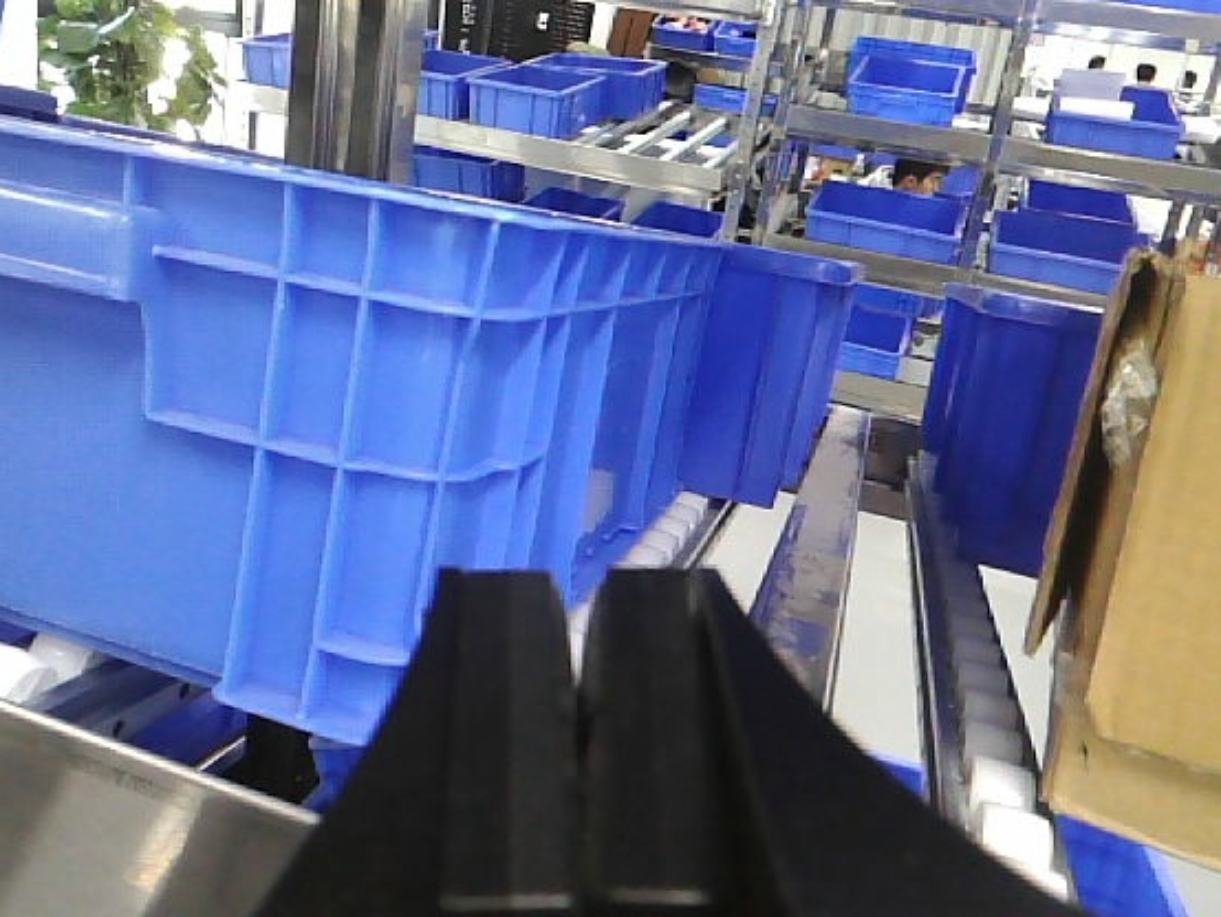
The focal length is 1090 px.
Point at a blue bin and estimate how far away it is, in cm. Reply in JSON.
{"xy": [781, 305], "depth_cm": 70.1}
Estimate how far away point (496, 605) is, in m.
0.107
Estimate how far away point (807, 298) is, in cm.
70.0
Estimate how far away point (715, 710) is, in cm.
9.1
